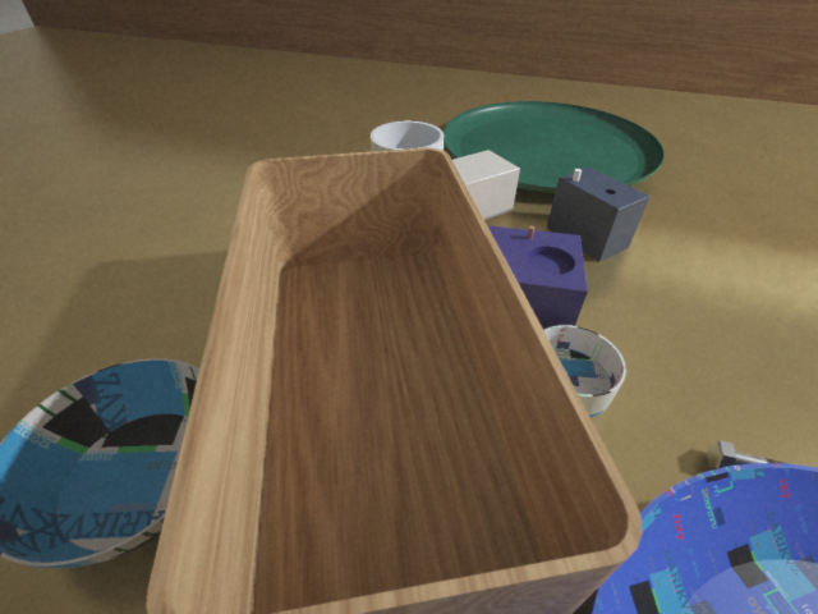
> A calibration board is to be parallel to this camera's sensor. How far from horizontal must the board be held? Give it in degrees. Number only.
47
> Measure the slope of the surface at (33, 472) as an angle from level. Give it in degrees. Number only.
62
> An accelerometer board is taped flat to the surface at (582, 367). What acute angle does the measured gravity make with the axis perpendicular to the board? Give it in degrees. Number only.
0
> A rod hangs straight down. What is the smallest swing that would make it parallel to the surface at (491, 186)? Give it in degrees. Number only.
0
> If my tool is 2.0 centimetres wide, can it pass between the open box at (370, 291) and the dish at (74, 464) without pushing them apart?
no
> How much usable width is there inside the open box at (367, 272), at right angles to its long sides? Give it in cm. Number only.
13.8
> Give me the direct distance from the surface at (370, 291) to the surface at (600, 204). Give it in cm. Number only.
20.8
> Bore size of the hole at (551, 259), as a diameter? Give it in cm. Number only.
3.3
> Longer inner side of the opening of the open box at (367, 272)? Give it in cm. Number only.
28.1
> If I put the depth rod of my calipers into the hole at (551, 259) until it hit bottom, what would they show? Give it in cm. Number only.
0.7
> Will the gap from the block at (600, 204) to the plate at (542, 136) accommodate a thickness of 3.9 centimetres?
no
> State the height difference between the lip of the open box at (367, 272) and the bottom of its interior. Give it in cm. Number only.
9.7
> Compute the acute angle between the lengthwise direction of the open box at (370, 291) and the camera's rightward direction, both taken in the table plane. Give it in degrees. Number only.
81
